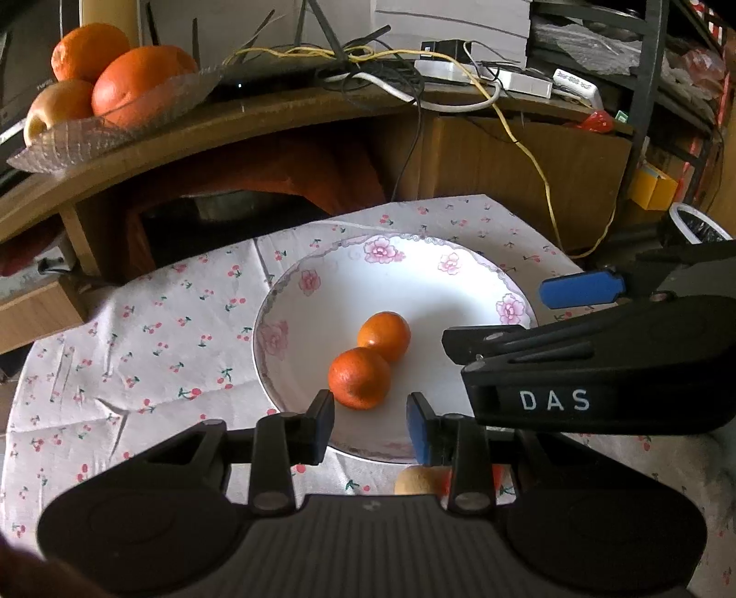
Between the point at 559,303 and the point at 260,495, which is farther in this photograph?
the point at 559,303

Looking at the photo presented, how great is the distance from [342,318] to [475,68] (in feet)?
1.45

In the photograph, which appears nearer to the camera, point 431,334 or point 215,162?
point 431,334

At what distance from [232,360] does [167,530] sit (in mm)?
198

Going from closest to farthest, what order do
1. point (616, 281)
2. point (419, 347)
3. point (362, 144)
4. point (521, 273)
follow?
point (616, 281), point (419, 347), point (521, 273), point (362, 144)

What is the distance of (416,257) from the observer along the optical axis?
0.896 ft

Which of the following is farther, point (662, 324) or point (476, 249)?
point (476, 249)

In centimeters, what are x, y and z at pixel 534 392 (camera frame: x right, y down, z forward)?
(4.2, 1.9, 7.9)

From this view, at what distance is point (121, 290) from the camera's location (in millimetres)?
274

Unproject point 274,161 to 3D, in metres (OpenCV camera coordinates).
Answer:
(-0.111, -0.182, 0.360)

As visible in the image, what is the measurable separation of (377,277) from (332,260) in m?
0.04

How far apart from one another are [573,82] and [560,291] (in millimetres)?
613

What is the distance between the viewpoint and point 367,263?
0.895ft

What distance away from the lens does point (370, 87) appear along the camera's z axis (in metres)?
0.30

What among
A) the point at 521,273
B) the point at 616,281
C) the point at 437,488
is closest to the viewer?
the point at 616,281

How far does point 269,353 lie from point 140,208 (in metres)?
0.27

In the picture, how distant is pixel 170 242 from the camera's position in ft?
1.16

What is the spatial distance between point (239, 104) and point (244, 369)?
25.5 centimetres

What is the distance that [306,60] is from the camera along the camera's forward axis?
371 millimetres

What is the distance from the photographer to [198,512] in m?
0.05

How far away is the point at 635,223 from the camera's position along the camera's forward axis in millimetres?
688

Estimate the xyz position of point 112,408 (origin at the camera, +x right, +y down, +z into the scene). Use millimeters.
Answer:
(-192, 68, 197)

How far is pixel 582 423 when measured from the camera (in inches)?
2.71
